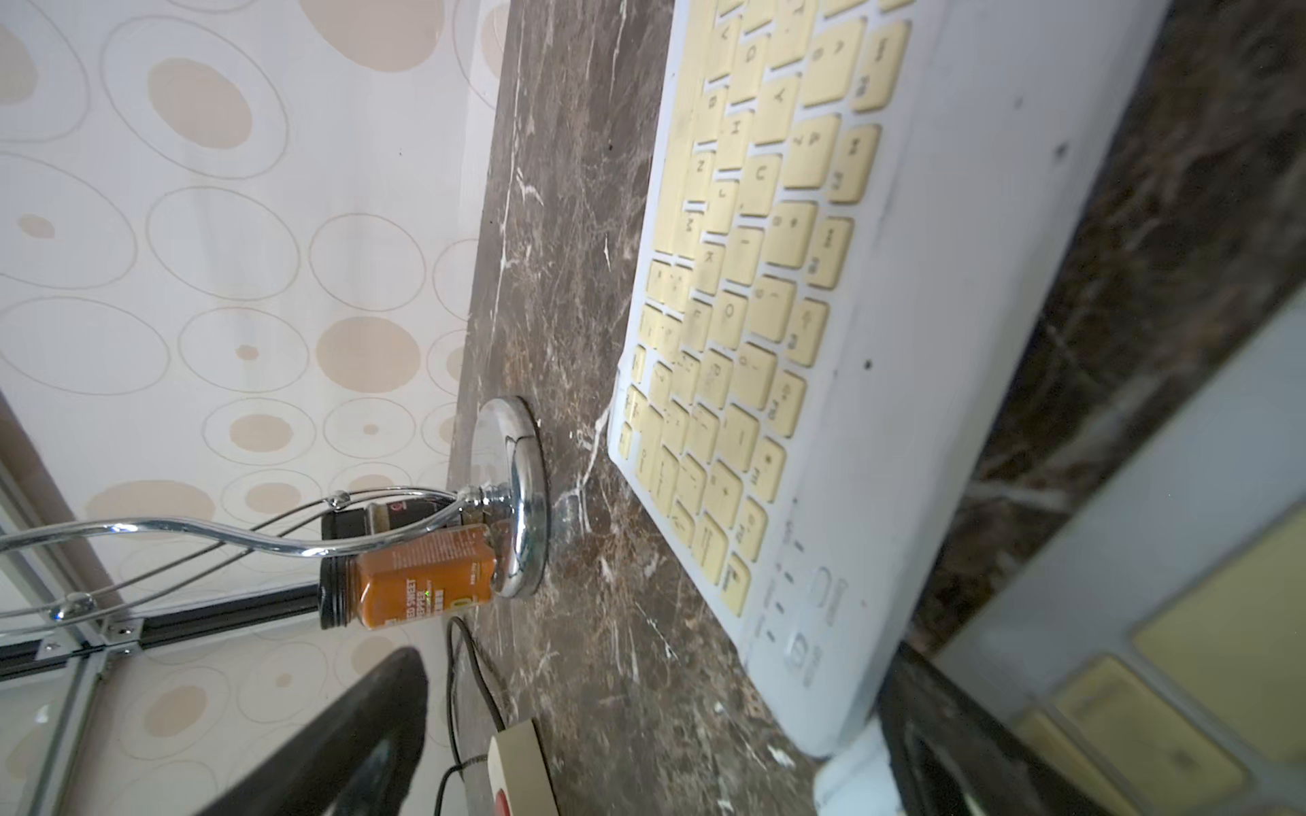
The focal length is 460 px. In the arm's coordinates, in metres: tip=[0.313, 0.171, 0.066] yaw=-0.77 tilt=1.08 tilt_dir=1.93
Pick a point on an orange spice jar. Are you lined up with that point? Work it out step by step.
Orange spice jar: at (396, 585)
Where the gripper would land, going straight down: (767, 622)
Offset right in the picture ~ -0.254 m
Offset up in the picture ~ -0.076 m (measured parallel to the ground, though from here the point appears above the landing spot)
Picture right, in the arm's axes = (cos(yaw), sin(yaw)) = (cos(-0.77), sin(-0.77)) = (0.718, -0.696)
Picture up, in the arm's axes = (-sin(yaw), cos(yaw)) = (0.696, 0.718)
Move = offset right * picture right + offset up * picture up = -0.254 * (0.718, -0.696) + (-0.076) * (0.696, 0.718) = (-0.235, 0.122) m
Goal = tip + move = (0.313, 0.171) + (-0.235, 0.122) = (0.078, 0.293) m
Length of the move = sqrt((-0.235)**2 + 0.122**2) = 0.265 m
Lined up (within 0.02 m)? 0.265 >= 0.02, so no
